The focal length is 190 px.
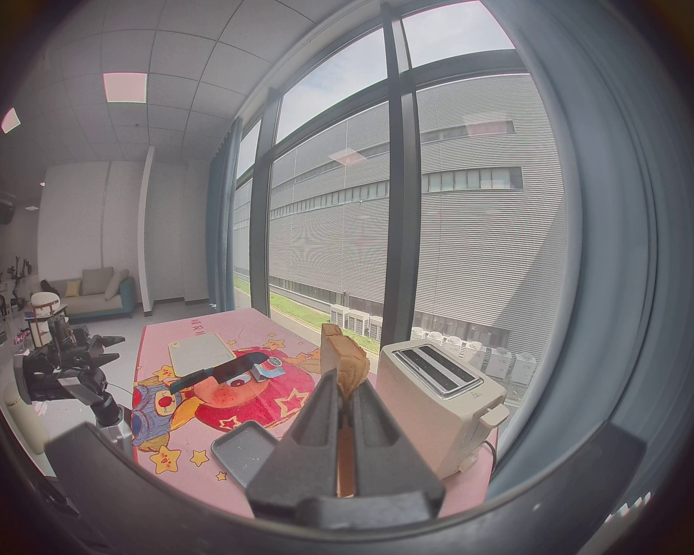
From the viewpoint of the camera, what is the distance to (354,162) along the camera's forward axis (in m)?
0.92

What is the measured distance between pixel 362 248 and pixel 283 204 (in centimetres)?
90.2

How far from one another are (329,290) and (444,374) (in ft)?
3.02

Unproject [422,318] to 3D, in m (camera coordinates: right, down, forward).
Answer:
(0.314, 0.179, 0.752)

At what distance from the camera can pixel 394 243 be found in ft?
2.32

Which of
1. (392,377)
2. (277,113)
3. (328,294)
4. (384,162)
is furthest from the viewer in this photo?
(277,113)

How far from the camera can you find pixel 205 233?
2.91 metres

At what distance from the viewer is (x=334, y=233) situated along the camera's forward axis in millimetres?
1067

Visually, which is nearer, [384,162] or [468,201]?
[468,201]

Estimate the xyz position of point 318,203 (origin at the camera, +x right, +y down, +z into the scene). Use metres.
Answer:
(-0.184, -0.455, 1.136)

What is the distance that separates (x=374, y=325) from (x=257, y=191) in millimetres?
1534

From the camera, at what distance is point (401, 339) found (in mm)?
754

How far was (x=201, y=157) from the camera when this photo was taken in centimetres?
257.8

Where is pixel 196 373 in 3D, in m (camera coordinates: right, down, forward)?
(-0.354, 0.229, 0.335)

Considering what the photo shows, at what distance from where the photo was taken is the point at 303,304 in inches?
53.01

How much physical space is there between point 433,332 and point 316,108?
5.422 ft

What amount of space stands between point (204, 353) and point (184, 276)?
11.329 ft

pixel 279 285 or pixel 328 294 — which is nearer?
pixel 328 294

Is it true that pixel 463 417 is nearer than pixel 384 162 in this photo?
Yes

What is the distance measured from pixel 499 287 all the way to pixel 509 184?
35.7 centimetres

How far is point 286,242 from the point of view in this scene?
144.5 centimetres

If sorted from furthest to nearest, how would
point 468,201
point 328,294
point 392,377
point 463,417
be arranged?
point 328,294
point 468,201
point 392,377
point 463,417

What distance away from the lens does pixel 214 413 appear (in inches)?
11.50
